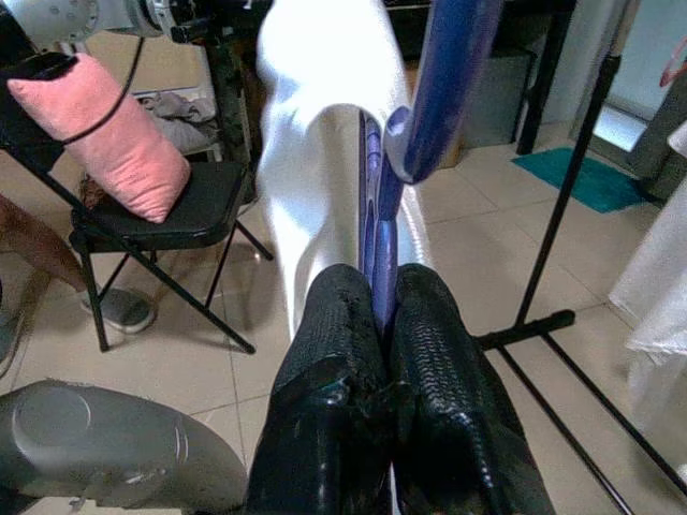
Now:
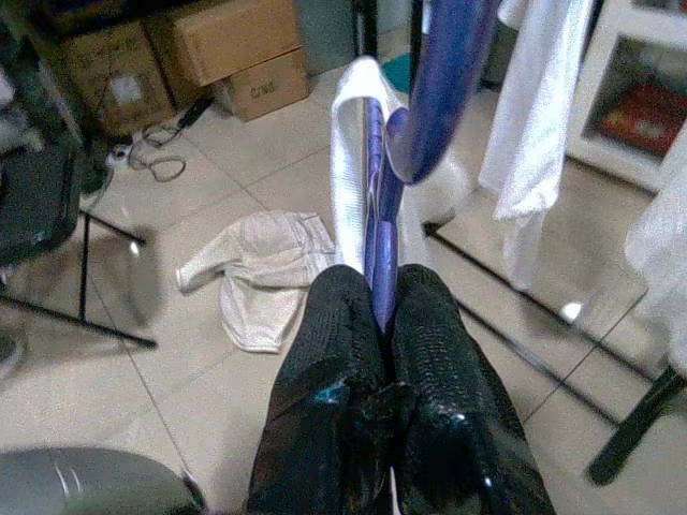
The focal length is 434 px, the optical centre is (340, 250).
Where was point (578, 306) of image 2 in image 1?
out of view
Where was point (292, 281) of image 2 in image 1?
hidden
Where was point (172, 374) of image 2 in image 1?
[259, 383]
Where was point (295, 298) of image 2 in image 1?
hidden
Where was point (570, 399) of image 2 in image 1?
out of view
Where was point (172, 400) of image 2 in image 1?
[252, 406]
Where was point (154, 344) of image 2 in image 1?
[252, 350]
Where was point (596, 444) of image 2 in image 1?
out of view
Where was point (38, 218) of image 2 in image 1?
[206, 216]
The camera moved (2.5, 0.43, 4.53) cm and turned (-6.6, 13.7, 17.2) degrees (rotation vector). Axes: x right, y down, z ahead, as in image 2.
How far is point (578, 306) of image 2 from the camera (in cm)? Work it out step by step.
In image 1: out of view, so can't triangulate
Depth by eye ≈ 103.3 cm
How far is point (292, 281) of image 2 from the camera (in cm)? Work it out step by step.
In image 1: hidden, so can't triangulate
Depth by eye ≈ 108.7 cm
